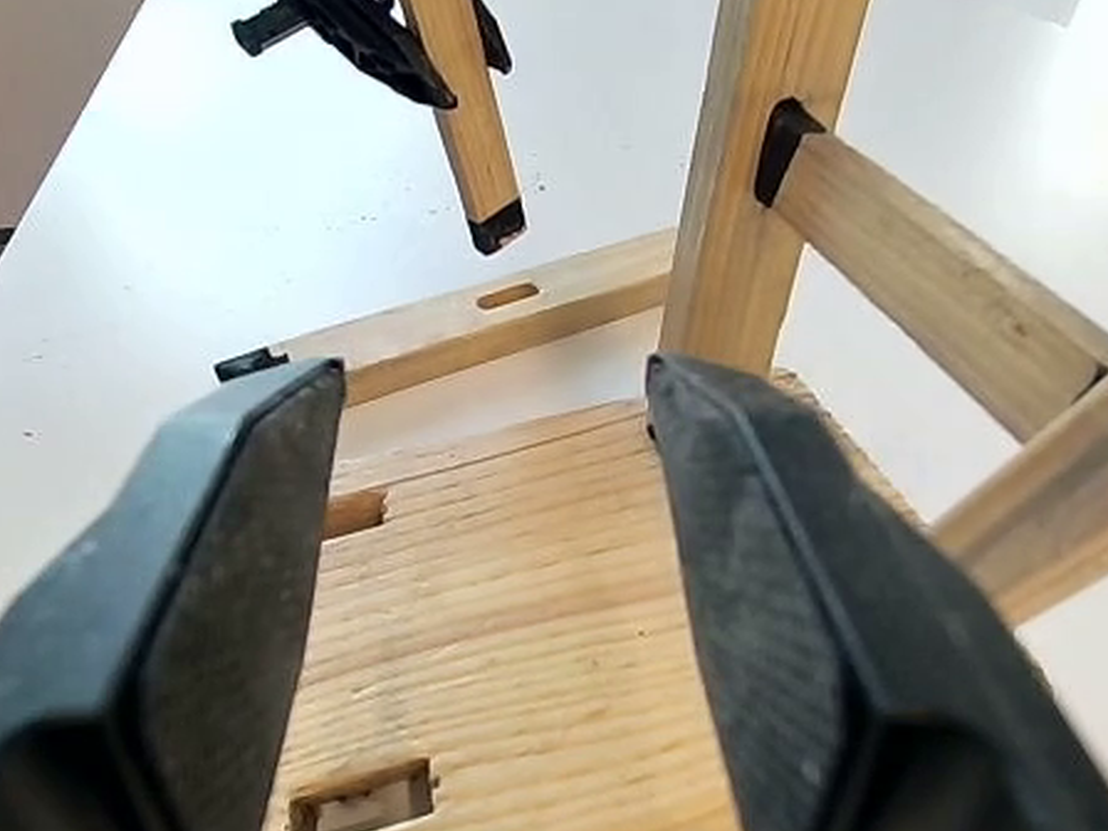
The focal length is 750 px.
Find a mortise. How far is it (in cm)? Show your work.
Location: (384, 797)
Opposite edges: (289, 825), (433, 783)
Span in pixels = sqrt((433 - 289)^2 + (825 - 783)^2) = 150 px
Real span ≈ 3.6 cm
Depth = focal length * real span / span in pixels = 750 * 3.6 / 150 = 18.0 cm
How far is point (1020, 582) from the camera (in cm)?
13.9
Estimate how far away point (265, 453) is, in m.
0.076
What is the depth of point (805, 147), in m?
0.196
